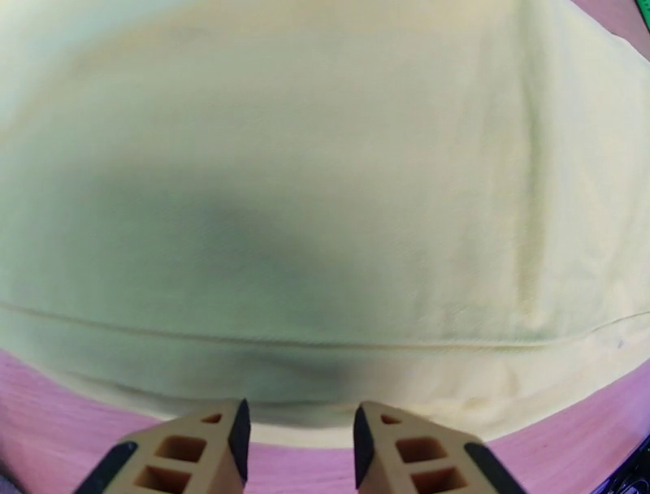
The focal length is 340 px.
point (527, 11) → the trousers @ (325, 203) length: 148 millimeters
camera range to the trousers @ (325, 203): 103 millimeters
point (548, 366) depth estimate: 117 millimeters
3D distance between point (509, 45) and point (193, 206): 145 millimeters
